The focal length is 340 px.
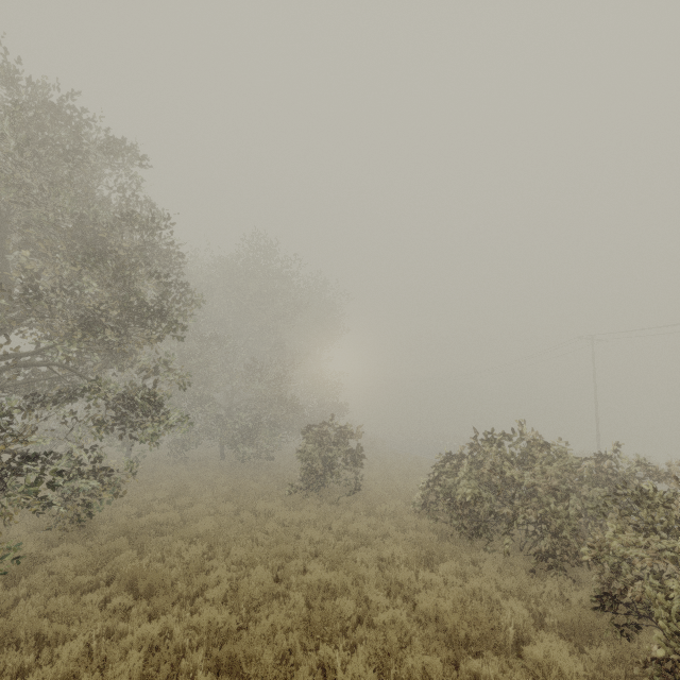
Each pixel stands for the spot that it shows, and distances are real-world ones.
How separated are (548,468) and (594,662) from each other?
385 cm

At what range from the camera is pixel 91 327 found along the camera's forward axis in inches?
314

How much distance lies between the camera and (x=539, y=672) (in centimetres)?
492

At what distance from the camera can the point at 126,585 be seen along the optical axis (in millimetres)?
7414

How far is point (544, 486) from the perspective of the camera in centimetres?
869

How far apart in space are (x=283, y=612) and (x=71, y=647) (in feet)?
10.2

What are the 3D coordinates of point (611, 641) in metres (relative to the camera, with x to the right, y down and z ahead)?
(4.37, 4.84, 5.47)

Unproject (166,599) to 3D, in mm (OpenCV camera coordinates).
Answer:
(-3209, 4799, 6281)

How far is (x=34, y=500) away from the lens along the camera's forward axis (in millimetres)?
6297

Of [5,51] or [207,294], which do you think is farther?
[207,294]

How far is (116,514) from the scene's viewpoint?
11648mm

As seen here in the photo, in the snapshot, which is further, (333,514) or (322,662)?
(333,514)

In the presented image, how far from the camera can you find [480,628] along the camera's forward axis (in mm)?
5699

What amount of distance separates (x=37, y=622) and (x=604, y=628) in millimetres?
9892

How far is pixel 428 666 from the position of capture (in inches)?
191

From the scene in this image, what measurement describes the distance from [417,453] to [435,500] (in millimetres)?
26438

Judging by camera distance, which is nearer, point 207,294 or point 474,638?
point 474,638

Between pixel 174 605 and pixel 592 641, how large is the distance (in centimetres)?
759

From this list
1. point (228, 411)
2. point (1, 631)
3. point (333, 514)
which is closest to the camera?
point (1, 631)

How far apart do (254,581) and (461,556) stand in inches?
217

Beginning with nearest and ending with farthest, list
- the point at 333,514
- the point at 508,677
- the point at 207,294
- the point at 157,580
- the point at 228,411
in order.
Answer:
the point at 508,677
the point at 157,580
the point at 333,514
the point at 207,294
the point at 228,411

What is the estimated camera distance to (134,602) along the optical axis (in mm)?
6316
